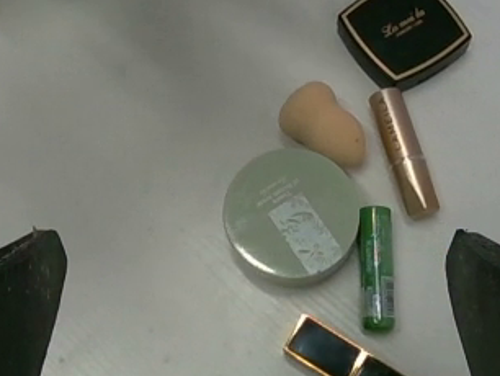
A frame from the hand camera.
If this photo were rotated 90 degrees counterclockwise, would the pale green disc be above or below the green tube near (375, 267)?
Below.
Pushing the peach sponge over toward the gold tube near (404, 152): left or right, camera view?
Right.
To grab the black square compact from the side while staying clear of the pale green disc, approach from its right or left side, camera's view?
Right.
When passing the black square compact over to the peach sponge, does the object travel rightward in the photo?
No.
